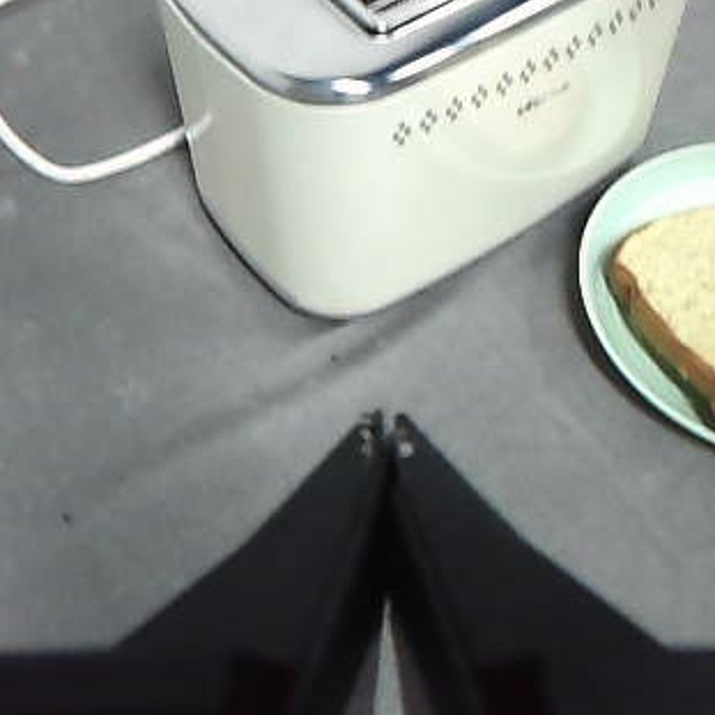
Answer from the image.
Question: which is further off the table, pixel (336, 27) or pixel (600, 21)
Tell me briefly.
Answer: Pixel (336, 27) is higher.

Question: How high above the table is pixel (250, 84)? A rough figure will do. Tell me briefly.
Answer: It's 7 in up.

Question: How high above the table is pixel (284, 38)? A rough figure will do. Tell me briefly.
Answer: Its height is 7 in.

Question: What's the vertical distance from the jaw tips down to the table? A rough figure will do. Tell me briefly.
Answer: The tips are 13 in up.

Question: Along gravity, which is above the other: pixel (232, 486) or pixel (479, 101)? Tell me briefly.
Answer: Pixel (479, 101) is higher.

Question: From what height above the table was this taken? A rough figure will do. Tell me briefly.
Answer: It's 18 in up.

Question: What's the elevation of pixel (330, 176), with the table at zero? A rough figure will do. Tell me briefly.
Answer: It's 5 in up.

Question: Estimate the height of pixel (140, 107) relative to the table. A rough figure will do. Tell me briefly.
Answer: Its height is 0 in.

